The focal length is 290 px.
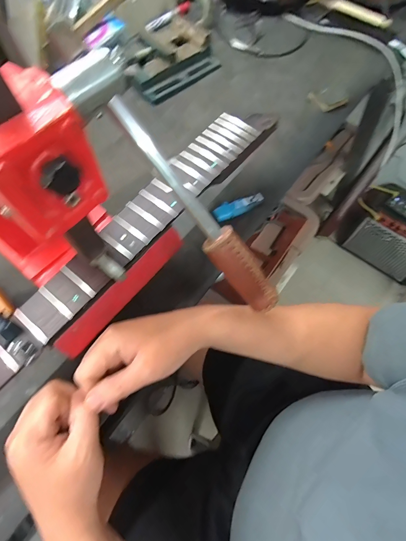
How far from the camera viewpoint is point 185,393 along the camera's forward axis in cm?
104.5

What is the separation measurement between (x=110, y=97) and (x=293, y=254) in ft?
2.350

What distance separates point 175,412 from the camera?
100.3 cm

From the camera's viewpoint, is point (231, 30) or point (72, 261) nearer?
point (72, 261)

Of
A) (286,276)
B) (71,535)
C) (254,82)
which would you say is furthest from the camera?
(286,276)

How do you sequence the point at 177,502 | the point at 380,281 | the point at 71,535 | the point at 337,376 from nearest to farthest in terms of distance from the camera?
1. the point at 71,535
2. the point at 337,376
3. the point at 177,502
4. the point at 380,281

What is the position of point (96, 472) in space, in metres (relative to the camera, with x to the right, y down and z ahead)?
(-0.099, 0.189, 0.268)

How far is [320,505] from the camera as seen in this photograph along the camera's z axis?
0.259 m

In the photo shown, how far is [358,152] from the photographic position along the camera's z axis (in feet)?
3.133

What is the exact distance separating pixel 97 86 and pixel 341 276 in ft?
4.391

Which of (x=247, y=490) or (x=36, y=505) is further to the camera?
(x=247, y=490)

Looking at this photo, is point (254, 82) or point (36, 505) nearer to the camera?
point (36, 505)

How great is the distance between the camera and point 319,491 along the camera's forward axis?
270 millimetres

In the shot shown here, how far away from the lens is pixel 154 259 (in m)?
0.360

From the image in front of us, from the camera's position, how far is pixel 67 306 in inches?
11.65

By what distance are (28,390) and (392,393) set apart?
0.410 m

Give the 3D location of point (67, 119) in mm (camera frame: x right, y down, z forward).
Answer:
(-75, -84, 159)

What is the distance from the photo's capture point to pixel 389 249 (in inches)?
45.25

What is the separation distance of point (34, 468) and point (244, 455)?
324 mm

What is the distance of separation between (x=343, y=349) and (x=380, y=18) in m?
0.749

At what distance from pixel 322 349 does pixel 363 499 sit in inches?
6.36

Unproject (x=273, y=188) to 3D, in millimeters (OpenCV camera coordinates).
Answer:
(120, -139, 490)

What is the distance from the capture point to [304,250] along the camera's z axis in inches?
53.60
